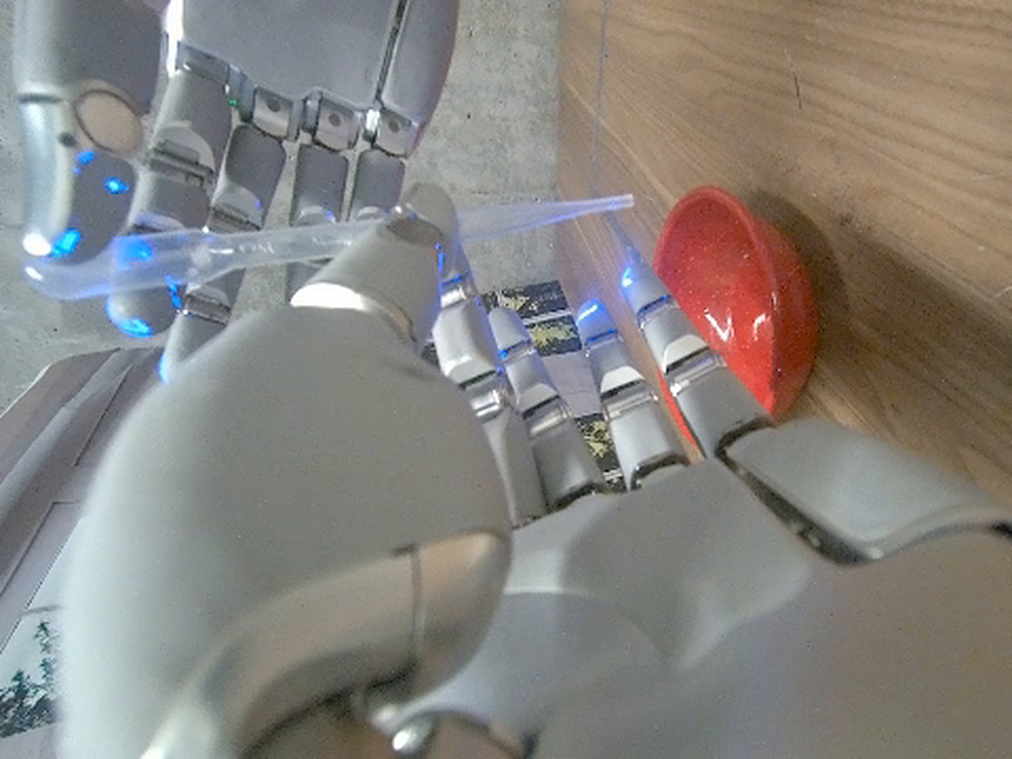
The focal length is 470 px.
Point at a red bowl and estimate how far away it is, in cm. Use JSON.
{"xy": [730, 266], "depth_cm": 34.1}
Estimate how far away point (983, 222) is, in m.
0.186
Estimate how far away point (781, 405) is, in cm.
26.6
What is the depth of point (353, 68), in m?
0.172
